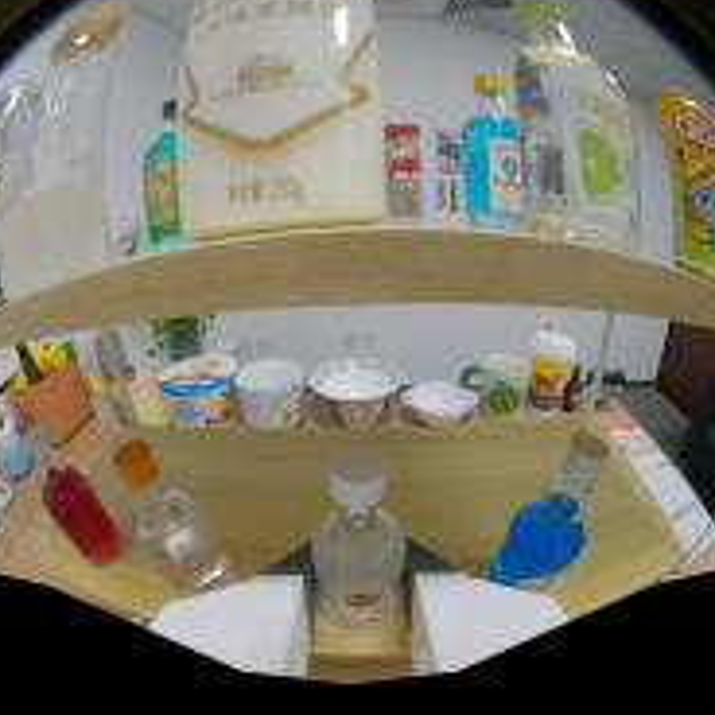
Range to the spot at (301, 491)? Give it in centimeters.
Roughly 22.2 centimeters.
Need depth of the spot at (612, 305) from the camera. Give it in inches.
Close to 1.9 inches.
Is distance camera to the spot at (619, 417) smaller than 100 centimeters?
yep
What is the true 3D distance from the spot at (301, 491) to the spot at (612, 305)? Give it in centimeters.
22.0 centimeters or so.
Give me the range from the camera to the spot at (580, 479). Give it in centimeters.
About 10.1 centimeters from the camera.
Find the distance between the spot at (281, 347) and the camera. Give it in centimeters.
Approximately 202.3 centimeters.
